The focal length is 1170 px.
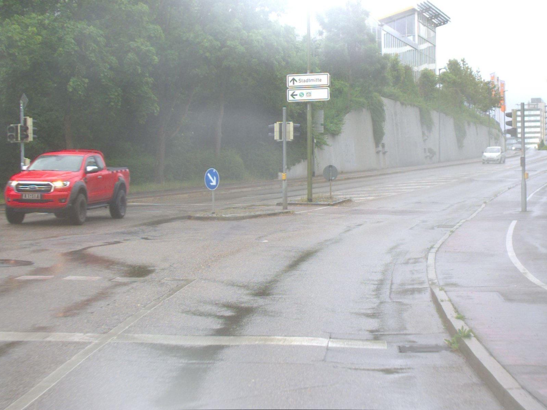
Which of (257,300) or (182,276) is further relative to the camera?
(182,276)

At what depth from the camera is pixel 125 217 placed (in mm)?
34745

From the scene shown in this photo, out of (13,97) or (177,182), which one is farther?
(177,182)

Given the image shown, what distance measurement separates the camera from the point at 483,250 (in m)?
22.6

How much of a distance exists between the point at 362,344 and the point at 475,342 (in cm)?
127

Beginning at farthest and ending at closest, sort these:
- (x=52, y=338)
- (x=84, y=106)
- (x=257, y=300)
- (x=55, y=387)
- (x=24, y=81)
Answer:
(x=84, y=106) > (x=24, y=81) > (x=257, y=300) > (x=52, y=338) > (x=55, y=387)

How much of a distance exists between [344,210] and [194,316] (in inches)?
1030

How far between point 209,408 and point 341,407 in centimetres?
89

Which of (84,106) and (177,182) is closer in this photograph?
(84,106)

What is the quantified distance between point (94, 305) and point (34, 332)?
2.46 metres

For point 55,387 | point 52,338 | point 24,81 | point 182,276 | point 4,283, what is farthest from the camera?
point 24,81

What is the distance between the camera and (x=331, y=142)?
241 feet

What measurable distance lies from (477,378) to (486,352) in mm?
684

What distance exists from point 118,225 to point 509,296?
18.4 meters

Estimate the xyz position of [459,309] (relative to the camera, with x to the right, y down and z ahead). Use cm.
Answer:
(205, 113, 1287)

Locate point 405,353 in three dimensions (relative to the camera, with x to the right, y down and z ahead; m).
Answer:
(1.19, 1.33, 10.54)

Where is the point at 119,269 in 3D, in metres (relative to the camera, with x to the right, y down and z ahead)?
(-2.43, 1.01, 18.42)

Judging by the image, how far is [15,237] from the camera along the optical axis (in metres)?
26.6

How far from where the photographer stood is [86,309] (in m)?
13.6

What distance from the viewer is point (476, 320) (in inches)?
466

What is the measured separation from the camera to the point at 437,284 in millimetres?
17169

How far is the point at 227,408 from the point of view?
7.87 metres

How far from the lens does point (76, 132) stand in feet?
156
